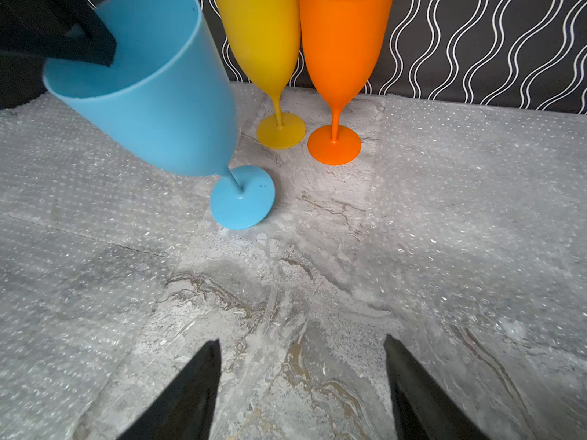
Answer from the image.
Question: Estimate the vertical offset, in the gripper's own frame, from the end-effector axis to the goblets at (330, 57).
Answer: 110 millimeters up

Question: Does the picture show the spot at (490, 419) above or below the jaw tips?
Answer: below

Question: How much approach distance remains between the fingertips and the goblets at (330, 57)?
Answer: 205 millimeters

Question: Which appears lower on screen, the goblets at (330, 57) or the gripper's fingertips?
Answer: the gripper's fingertips

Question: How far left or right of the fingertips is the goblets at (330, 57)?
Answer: 18 millimeters to the right

